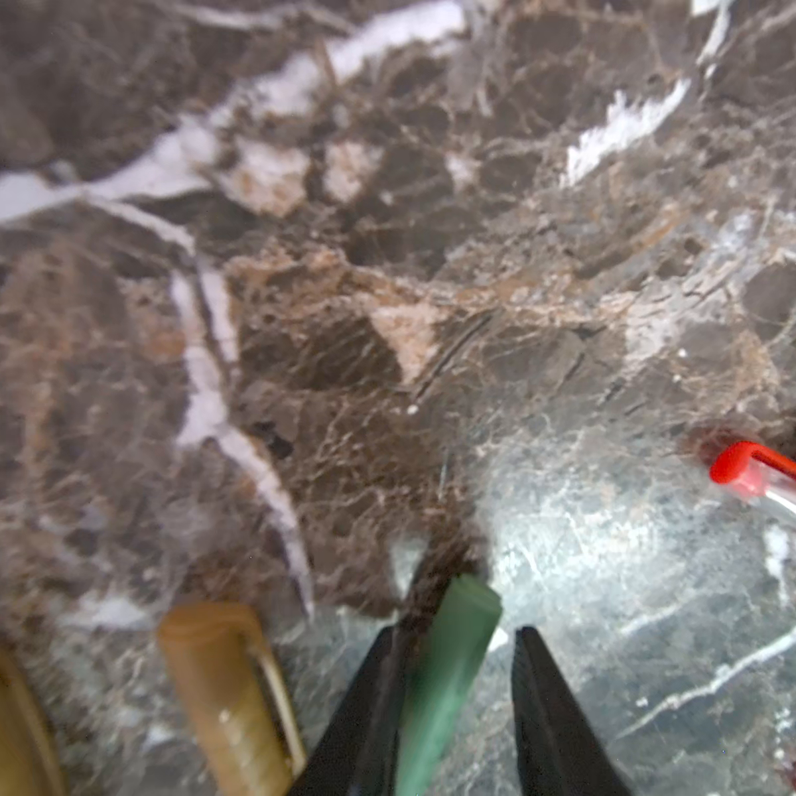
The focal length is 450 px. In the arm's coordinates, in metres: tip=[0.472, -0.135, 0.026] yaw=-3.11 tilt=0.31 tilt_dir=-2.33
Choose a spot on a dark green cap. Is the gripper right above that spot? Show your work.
Dark green cap: pixel (450, 662)
Spot straight below the gripper: (459, 648)
Offset right in the picture ≈ -0.002 m
Offset up in the picture ≈ -0.001 m
Picture right, in the arm's axes = (cos(yaw), sin(yaw)) = (cos(-3.11), sin(-3.11)) = (-1.000, -0.032)
Picture up, in the arm's axes = (-sin(yaw), cos(yaw)) = (0.032, -1.000)
Move = offset right · picture right + offset up · picture up = -0.002 · (-1.000, -0.032) + (-0.001) · (0.032, -1.000) = (0.002, 0.001) m
Goal = tip + move = (0.472, -0.135) + (0.002, 0.001) = (0.474, -0.134) m
Length of the move = √(0.002² + 0.001²) = 0.002 m
Lined up (within 0.02 m)? 0.002 < 0.02, so yes
